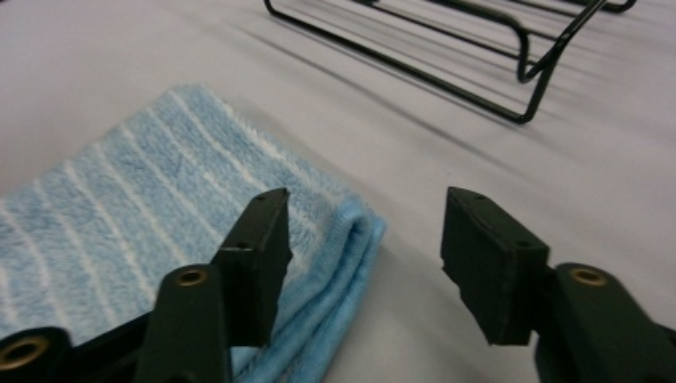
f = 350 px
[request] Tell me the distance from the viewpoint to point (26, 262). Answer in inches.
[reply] 5.6in
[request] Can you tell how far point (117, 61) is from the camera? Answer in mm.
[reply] 257mm
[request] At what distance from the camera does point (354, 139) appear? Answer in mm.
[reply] 174mm
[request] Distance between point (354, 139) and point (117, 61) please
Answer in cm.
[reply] 20.5cm
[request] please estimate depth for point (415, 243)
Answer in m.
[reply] 0.137m
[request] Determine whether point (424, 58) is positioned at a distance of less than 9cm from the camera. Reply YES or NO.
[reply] NO
